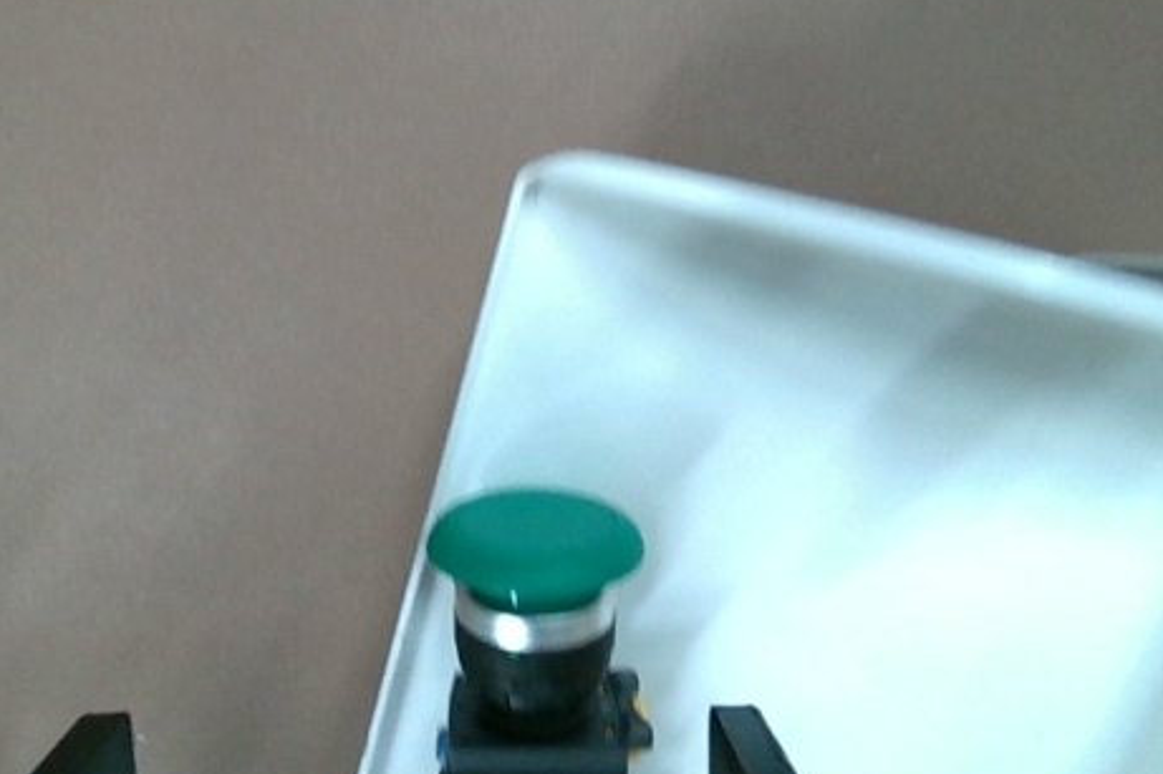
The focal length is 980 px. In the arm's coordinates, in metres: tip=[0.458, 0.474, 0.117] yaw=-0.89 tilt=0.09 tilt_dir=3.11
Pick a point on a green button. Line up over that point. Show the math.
Green button: at (533, 550)
Where the gripper would land: (434, 663)
Error right in the image ≈ 0.018 m
Error up in the image ≈ 0.021 m
Image right, in the arm's axes = (cos(yaw), sin(yaw)) = (cos(-0.89), sin(-0.89)) = (0.629, -0.777)
Image up, in the arm's axes = (-sin(yaw), cos(yaw)) = (0.777, 0.629)
Move = error right * image right + error up * image up = 0.018 * (0.629, -0.777) + 0.021 * (0.777, 0.629) = (0.028, -0.001) m
New position = tip + move = (0.458, 0.474) + (0.028, -0.001) = (0.486, 0.473) m
Length of the move = sqrt(0.028^2 + (-0.001)^2) = 0.028 m
Lined up to begin with (within 0.02 m)? 0.028 >= 0.02, so no
